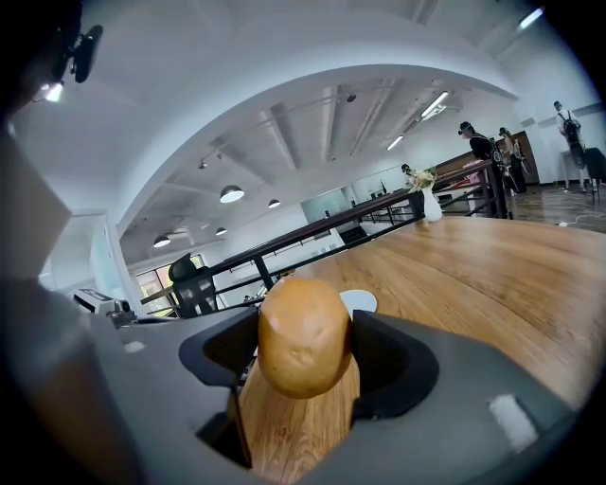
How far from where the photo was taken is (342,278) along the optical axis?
1.810 ft

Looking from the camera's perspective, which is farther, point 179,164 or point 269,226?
point 269,226

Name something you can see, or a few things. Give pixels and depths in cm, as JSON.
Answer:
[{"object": "potato", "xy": [305, 333], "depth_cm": 7.6}]

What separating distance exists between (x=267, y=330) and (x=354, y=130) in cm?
577.2

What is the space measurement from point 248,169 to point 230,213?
2471 millimetres

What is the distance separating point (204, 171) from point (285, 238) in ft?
12.998

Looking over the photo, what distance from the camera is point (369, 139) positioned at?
15.766 feet

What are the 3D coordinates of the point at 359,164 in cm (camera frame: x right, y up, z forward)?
(235.9, 326.6, 551.2)

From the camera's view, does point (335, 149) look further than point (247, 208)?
No

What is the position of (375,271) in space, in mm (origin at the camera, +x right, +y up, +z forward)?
(261, -114, 488)

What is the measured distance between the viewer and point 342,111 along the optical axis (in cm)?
297.4

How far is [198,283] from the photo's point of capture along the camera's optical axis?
2.930ft

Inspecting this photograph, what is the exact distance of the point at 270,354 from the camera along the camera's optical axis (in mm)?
74

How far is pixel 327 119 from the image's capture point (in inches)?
128.00

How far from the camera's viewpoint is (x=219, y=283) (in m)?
5.947

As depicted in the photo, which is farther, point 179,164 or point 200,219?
point 200,219

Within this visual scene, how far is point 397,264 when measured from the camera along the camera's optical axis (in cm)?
46.1

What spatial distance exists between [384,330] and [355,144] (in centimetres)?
639.2
